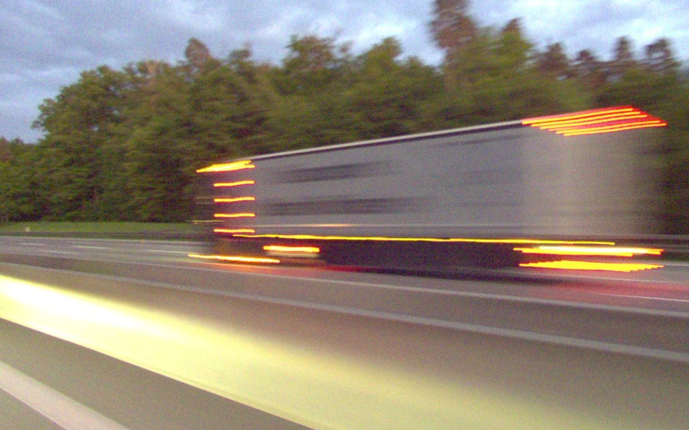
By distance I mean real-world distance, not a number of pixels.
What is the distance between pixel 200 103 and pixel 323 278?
52.7 metres

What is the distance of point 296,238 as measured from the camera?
2022cm

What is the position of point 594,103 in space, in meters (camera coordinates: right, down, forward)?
(20.90, -9.10, 46.73)

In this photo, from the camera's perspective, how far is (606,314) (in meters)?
9.05

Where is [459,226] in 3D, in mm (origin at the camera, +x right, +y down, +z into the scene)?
(3048, 304, 15199)

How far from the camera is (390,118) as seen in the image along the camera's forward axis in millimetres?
52824

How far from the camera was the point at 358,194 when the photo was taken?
17946 millimetres

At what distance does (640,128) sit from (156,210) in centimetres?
7690

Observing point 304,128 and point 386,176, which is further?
point 304,128

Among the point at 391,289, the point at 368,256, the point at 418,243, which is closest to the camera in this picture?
the point at 391,289

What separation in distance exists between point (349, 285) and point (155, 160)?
214 feet

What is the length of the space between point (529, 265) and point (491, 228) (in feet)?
6.87

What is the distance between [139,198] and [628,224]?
7250cm

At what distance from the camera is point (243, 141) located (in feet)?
237

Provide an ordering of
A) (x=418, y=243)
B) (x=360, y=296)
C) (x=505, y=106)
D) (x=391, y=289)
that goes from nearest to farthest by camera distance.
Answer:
1. (x=360, y=296)
2. (x=391, y=289)
3. (x=418, y=243)
4. (x=505, y=106)

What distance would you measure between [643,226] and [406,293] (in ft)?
17.2

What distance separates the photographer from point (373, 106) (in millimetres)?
53523

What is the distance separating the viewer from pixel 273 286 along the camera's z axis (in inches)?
581

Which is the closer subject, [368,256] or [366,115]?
[368,256]

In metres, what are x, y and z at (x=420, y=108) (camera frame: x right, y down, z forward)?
(6.52, -8.93, 49.49)

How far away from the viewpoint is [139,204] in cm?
7694

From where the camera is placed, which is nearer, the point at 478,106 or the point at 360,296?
the point at 360,296

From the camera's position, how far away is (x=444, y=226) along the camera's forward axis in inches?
612
